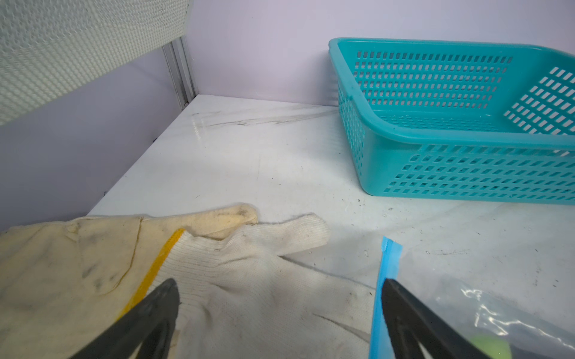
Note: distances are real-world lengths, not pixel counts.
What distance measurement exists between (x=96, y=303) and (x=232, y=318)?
0.110 m

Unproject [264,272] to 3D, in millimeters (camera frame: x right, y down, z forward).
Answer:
(-14, 73, 166)

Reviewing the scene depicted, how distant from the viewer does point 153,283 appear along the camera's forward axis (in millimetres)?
154

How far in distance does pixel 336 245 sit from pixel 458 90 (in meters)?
0.359

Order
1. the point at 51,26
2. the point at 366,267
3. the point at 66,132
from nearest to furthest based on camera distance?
the point at 51,26 → the point at 366,267 → the point at 66,132

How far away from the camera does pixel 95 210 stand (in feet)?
0.742

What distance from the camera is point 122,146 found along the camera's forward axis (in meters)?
0.304

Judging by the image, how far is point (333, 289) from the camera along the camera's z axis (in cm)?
16.7

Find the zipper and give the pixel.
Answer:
[388, 258]

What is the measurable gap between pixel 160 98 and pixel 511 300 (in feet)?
1.698

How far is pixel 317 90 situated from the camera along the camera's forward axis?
409 millimetres

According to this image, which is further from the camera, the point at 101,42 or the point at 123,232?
the point at 123,232

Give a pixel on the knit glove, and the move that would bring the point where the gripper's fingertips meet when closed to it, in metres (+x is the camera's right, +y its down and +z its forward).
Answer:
(249, 273), offset (-0.026, 0.021, 0.067)

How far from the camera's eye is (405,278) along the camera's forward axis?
0.179 m

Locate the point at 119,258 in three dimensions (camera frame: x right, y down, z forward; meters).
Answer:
(-0.144, 0.068, 0.178)

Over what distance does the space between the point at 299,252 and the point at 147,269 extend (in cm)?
13.3

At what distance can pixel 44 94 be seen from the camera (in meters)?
0.106

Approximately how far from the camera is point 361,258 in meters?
0.191

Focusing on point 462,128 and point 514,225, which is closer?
point 514,225
